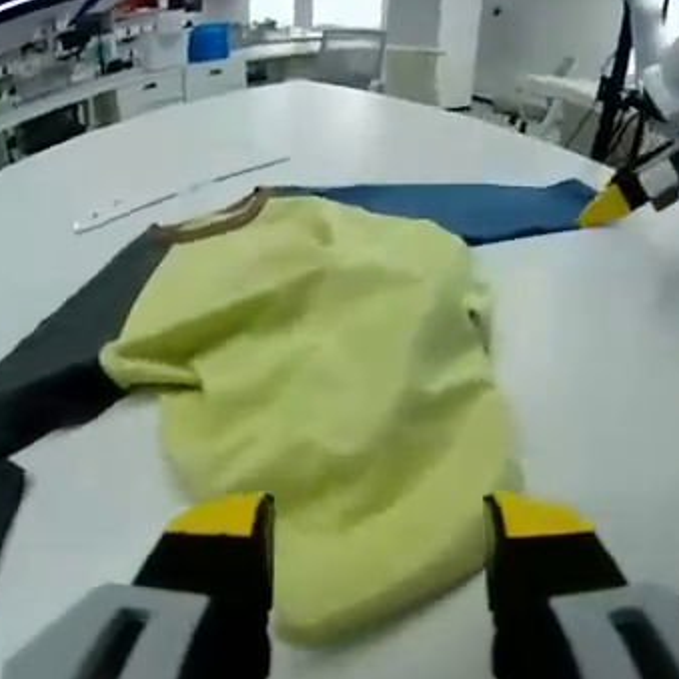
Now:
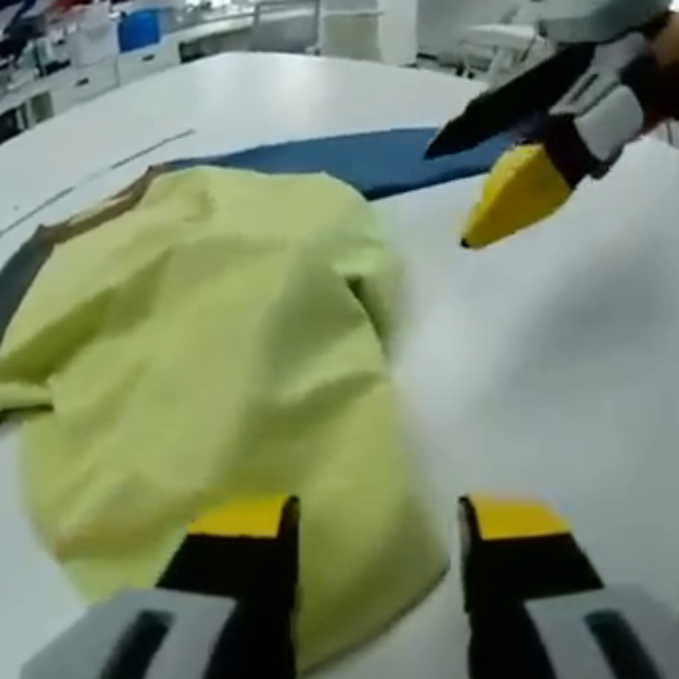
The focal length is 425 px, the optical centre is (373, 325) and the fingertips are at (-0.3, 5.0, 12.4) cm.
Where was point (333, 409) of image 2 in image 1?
[455, 406]
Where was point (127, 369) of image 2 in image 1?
[281, 360]
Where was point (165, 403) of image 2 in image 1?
[328, 388]
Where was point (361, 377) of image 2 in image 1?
[476, 383]
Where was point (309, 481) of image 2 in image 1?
[435, 460]
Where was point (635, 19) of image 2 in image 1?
out of view
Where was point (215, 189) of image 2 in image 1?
[330, 219]
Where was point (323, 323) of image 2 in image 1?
[454, 339]
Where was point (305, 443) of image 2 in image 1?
[440, 425]
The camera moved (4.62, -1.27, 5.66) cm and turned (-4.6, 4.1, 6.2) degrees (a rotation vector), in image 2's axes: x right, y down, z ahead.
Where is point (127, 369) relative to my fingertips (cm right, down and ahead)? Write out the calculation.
Same point in image 1: (281, 360)
Lens distortion: too large to triangulate
Estimated depth ≈ 16.7 cm
Right of the camera ≈ -11.1 cm
Down from the camera ≈ 2.0 cm
From the fingertips = (right, down, depth) - fingertips = (-11.1, 2.0, 16.7) - (-0.3, 5.0, 12.4) = (-10.8, -3.0, 4.3) cm
Between the fingers? no
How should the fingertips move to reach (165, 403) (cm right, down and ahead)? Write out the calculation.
Same point in image 1: (328, 388)
Lens distortion: too large to triangulate
Estimated depth ≈ 14.9 cm
Right of the camera ≈ -8.1 cm
Down from the camera ≈ 3.1 cm
From the fingertips = (right, down, depth) - fingertips = (-8.1, 3.1, 14.9) - (-0.3, 5.0, 12.4) = (-7.8, -1.9, 2.5) cm
Between the fingers? no
